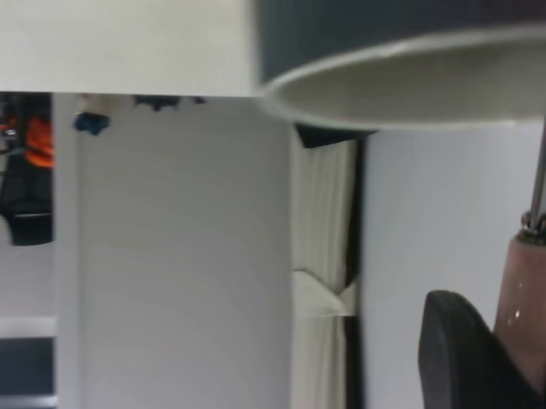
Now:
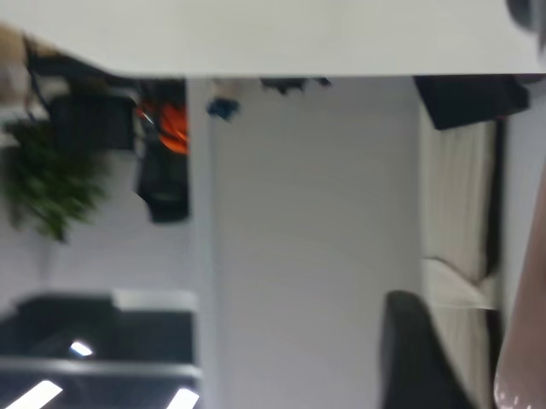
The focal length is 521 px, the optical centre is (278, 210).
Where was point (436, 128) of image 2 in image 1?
[304, 146]
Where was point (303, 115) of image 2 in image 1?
[176, 132]
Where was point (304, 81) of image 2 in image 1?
[178, 99]
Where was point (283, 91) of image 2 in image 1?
[157, 107]
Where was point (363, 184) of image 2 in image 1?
[236, 201]
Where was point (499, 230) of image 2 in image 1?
[358, 242]
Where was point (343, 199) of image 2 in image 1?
[217, 216]
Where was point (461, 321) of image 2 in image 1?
[326, 329]
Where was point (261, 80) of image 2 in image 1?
[133, 96]
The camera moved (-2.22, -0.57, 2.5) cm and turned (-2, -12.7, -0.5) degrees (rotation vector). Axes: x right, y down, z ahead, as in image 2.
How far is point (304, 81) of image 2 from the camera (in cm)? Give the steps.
Match in image 1: (178, 99)
Lens distortion: small
Corrected for the turn = (178, 99) rotated by (2, 12.7, 0.5) degrees = (295, 82)
Parallax in x = 295 - 304 = -9 px, too small to triangulate
Estimated depth ≈ 132.5 cm
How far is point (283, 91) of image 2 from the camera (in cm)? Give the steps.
Match in image 1: (157, 107)
Lens distortion: small
Corrected for the turn = (157, 107) rotated by (2, 12.7, 0.5) degrees = (275, 90)
Parallax in x = 275 - 283 = -8 px, too small to triangulate
Estimated depth ≈ 135.1 cm
